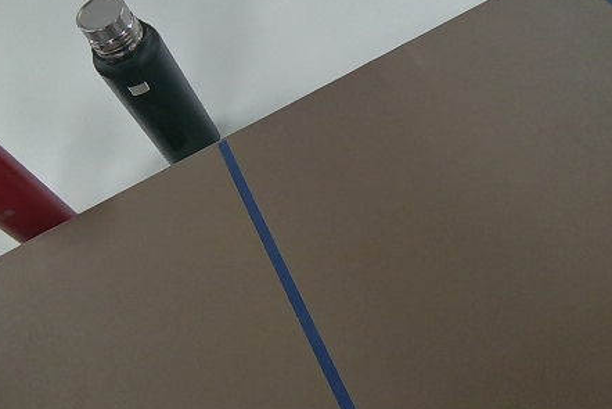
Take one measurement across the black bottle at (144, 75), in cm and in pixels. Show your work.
True size ≈ 6.5 cm
Endpoints: (115, 93), (172, 58)
Apparent size = √((172 - 115)² + (93 - 58)²) = 67 px
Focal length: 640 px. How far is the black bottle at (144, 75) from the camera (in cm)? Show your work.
Depth = focal length · true size / apparent size = 640 · 6.5 / 67 = 62.1 cm
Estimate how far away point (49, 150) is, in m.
0.84
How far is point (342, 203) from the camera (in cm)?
57.6
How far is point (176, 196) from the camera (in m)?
0.62
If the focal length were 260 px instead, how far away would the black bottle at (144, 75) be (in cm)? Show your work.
Depth = focal length · true size / apparent size = 260 · 6.5 / 67 = 25.2 cm
